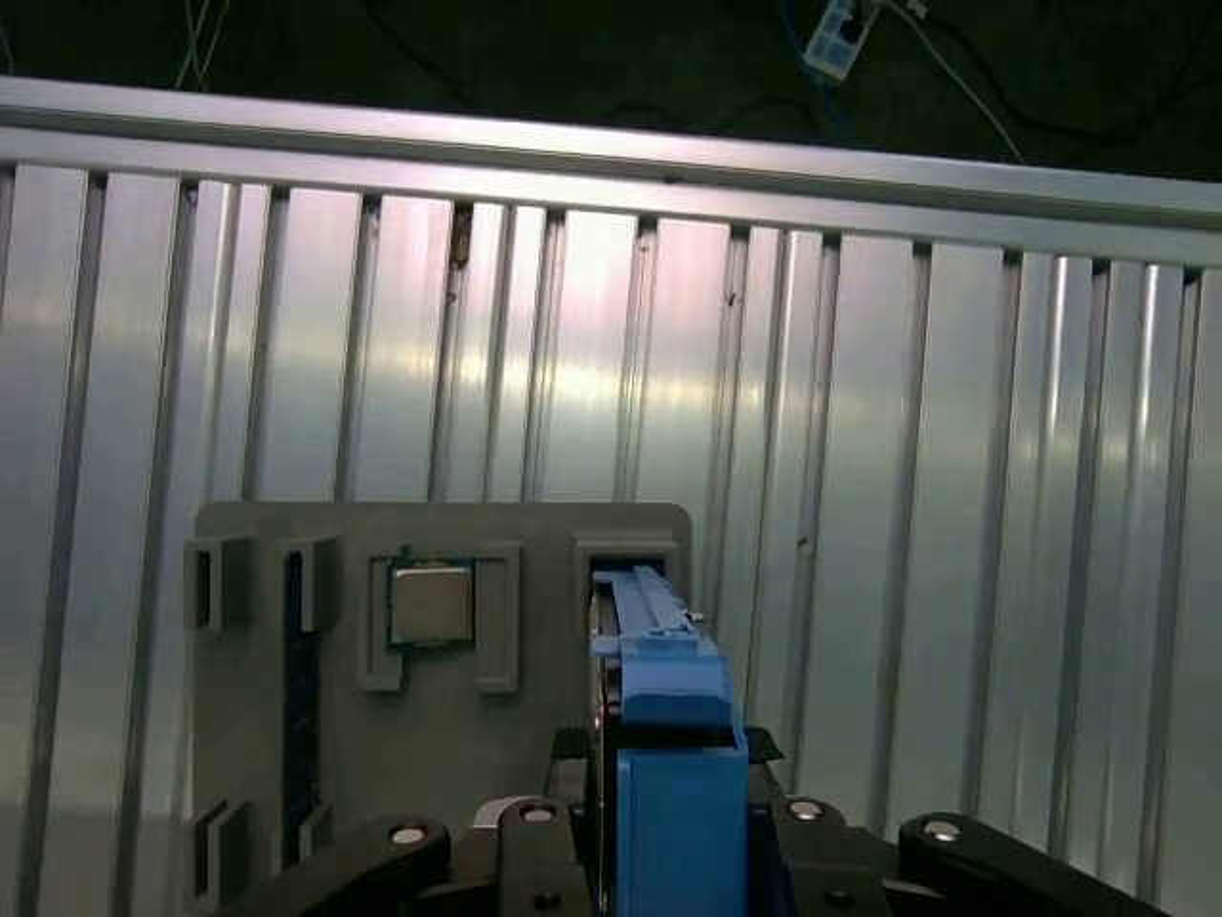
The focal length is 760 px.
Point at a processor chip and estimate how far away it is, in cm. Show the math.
Position in the image: (438, 602)
Endpoints: (431, 564), (431, 646)
Size in pixels = 646 − 564 = 82 px
Actual size ≈ 3.3 cm
Depth = focal length × actual size ÷ size in pixels = 760 × 3.3 ÷ 82 = 30.6 cm
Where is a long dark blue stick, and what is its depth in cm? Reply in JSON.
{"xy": [298, 688], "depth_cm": 29.7}
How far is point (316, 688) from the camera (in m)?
0.310
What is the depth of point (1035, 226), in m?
0.326
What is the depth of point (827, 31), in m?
1.152
